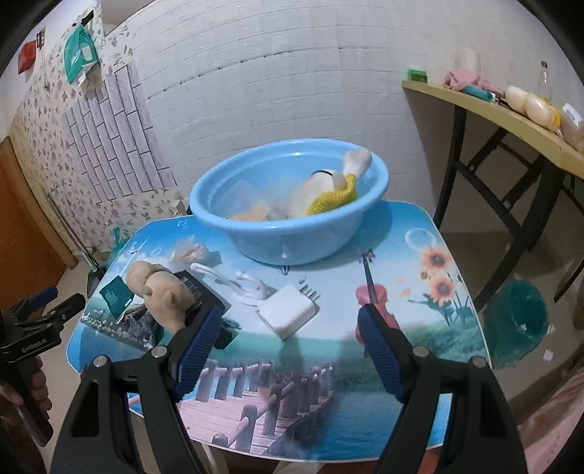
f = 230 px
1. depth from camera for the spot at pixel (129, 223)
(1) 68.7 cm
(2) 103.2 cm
2
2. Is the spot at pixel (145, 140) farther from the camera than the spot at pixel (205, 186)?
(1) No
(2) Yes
2
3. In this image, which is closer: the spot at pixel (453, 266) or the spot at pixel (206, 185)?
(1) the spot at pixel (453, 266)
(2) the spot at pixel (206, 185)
1
